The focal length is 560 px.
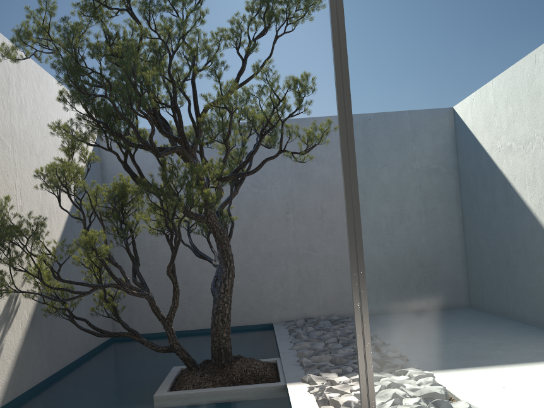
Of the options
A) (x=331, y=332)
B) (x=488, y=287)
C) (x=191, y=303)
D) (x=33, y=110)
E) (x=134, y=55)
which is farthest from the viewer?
(x=191, y=303)

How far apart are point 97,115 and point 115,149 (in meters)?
3.74

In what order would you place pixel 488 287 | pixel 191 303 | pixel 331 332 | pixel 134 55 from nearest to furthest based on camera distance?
1. pixel 488 287
2. pixel 134 55
3. pixel 331 332
4. pixel 191 303

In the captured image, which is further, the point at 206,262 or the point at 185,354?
the point at 206,262

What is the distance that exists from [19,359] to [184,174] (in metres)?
2.08

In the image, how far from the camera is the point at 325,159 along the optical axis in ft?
25.1

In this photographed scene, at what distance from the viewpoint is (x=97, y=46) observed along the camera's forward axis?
3.55 metres

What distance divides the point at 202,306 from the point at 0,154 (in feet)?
12.0

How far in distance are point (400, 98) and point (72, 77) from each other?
248 centimetres

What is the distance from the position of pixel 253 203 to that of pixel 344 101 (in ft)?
19.3

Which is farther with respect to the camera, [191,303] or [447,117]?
[191,303]

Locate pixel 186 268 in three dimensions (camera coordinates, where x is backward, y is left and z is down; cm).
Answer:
(-749, 115, 88)

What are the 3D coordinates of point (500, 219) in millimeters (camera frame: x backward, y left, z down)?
(-1725, -707, 49)

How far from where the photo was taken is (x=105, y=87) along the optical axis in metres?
3.61

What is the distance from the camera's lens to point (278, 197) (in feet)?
24.9

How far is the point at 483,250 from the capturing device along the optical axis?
1.72 m

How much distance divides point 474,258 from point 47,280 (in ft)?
12.6

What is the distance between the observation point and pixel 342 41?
1741 mm

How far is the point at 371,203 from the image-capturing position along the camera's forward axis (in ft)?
5.63

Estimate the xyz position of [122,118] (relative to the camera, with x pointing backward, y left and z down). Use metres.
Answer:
(-3.85, 1.02, -0.58)

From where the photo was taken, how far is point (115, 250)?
7.48m

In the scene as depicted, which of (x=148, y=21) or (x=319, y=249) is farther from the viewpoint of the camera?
(x=319, y=249)

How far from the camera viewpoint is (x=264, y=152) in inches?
301
